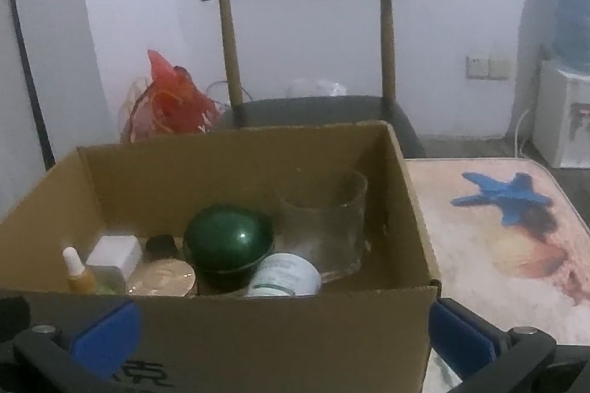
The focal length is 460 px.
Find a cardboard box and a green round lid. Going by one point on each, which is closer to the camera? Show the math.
Cardboard box: at (345, 351), depth ≈ 23.2 cm
Green round lid: at (224, 236), depth ≈ 37.4 cm
Depths: 23.2 < 37.4
Answer: cardboard box
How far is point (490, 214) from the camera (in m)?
0.452
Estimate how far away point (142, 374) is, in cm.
25.9
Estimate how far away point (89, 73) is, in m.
1.221
